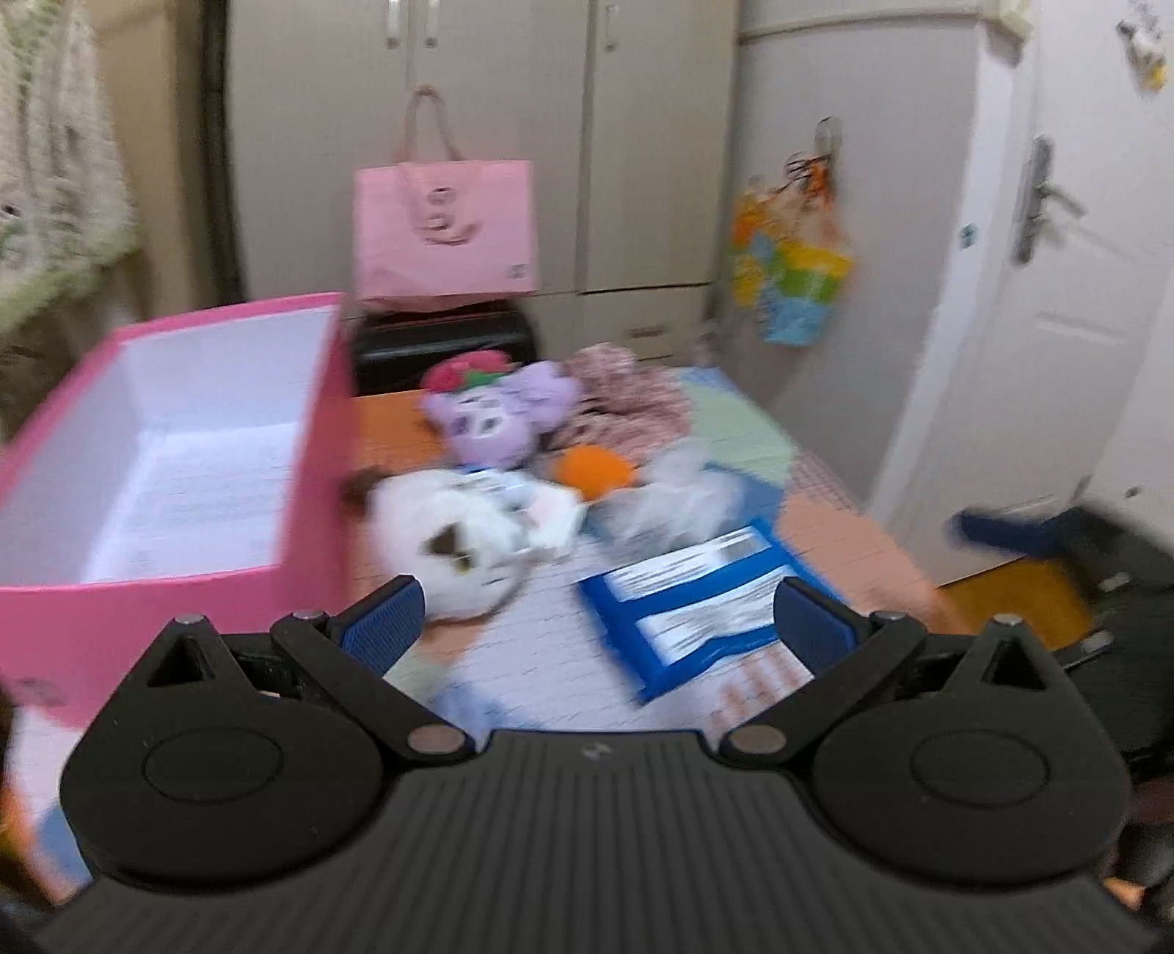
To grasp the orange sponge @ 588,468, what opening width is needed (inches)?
Close to 1.6 in.
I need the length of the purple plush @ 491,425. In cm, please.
I make the purple plush @ 491,425 about 9.5 cm.
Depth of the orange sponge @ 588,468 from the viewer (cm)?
Maybe 32.8 cm.
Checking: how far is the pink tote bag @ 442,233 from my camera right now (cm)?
Maybe 85.8 cm.
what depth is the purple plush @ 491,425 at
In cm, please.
The depth is 35.8 cm.
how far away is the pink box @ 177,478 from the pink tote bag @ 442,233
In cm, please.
Roughly 66.4 cm in a straight line.
